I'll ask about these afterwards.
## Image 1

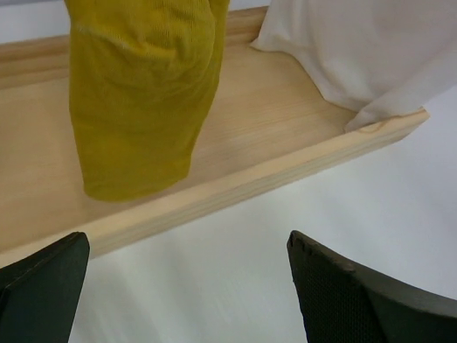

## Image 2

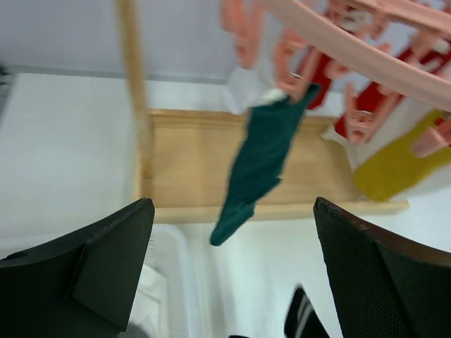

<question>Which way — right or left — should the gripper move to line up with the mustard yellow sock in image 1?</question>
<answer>Left.</answer>
